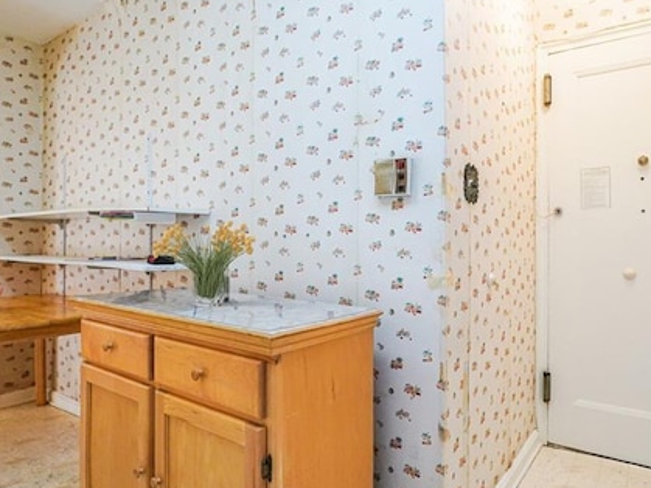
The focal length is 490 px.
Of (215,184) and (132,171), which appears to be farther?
(132,171)

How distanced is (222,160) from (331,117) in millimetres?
656

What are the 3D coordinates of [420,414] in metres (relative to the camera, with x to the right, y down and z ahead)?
(0.30, 0.54, 1.54)

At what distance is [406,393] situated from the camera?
1.57 m

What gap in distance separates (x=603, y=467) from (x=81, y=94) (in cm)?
358

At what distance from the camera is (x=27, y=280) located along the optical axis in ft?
11.4

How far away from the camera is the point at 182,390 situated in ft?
4.60

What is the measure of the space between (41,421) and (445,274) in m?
2.74

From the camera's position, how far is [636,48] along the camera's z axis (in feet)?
7.24

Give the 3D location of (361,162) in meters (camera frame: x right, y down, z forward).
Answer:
(0.13, -0.28, 1.68)

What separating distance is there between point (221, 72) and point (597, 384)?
2.30m

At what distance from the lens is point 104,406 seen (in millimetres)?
1670

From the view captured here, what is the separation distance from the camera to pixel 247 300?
1738mm

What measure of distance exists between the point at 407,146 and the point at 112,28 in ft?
7.28

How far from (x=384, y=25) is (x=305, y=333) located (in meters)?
1.06

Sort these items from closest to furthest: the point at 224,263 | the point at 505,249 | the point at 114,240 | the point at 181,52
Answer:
1. the point at 224,263
2. the point at 505,249
3. the point at 181,52
4. the point at 114,240

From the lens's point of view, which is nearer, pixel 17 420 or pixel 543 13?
pixel 543 13

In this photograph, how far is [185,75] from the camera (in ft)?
7.97

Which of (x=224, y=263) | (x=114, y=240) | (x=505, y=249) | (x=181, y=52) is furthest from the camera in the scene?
(x=114, y=240)

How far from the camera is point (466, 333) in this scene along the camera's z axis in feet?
5.45

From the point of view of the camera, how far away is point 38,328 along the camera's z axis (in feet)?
7.50

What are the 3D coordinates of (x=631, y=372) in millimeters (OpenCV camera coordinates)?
(1437, 600, 2245)

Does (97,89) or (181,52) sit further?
(97,89)
